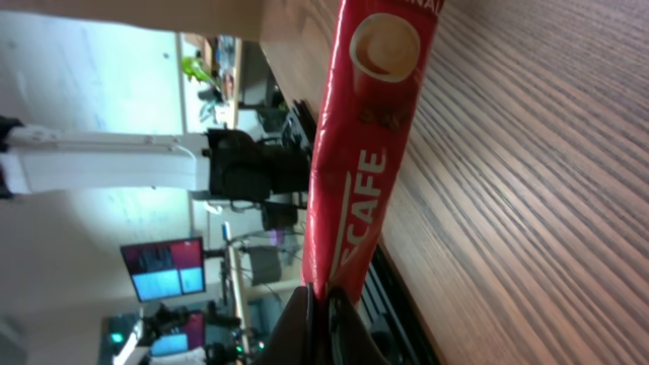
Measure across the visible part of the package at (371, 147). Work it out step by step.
Physical size: about 2.3 cm
Opposite edges: (317, 133), (402, 155)
Apparent size = sqrt((402 - 317)^2 + (155 - 133)^2) = 88 px
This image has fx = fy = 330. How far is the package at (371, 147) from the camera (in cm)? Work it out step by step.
Depth = focal length * physical size / apparent size = 330 * 2.3 / 88 = 8.6 cm
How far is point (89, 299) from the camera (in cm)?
340.8
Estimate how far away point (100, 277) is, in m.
3.274
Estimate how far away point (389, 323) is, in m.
0.324
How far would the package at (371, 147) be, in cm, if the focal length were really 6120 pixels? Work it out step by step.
Depth = focal length * physical size / apparent size = 6120 * 2.3 / 88 = 160.0 cm
